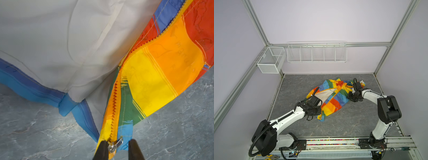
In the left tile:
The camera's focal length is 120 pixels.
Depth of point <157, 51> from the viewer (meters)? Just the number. 0.17
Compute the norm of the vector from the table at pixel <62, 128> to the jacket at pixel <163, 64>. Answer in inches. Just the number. 7
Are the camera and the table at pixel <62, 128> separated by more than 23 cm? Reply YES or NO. NO
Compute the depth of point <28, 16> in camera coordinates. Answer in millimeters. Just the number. 134
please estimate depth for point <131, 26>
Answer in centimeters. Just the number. 16
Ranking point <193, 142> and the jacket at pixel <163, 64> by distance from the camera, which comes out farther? point <193, 142>
